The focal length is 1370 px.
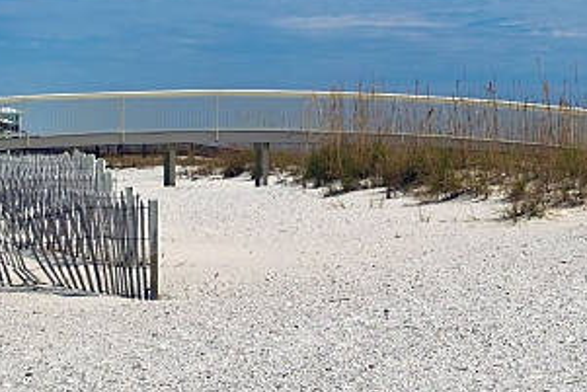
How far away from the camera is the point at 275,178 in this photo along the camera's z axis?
2040cm

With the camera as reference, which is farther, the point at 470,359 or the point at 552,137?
the point at 552,137

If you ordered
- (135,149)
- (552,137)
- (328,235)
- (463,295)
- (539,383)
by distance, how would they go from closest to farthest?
(539,383), (463,295), (328,235), (552,137), (135,149)

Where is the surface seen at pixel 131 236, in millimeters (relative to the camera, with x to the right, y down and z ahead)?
(-990, 249, 8440)

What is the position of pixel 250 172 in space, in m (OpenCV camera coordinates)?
(-0.70, -0.38, 22.37)

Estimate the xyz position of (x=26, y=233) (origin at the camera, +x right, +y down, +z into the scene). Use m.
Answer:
(-1.75, 0.24, 9.08)

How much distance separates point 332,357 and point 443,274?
3080mm

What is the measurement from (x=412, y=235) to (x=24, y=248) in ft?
13.4

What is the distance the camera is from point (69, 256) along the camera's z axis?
8.94 metres

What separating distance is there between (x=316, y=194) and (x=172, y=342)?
10360mm

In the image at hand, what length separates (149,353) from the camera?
254 inches

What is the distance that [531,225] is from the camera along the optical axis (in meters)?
11.8

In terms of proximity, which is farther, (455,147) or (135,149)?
(135,149)

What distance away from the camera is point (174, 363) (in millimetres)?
6195

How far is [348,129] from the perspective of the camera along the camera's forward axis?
18963mm

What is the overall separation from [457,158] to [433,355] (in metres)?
9.47

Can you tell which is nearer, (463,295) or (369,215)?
(463,295)

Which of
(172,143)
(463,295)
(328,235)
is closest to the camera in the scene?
(463,295)

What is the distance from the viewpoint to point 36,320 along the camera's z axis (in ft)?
24.6

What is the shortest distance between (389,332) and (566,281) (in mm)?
1943

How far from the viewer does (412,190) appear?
15.6 meters

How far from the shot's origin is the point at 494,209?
13.1 meters

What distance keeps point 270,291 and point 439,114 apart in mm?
9747
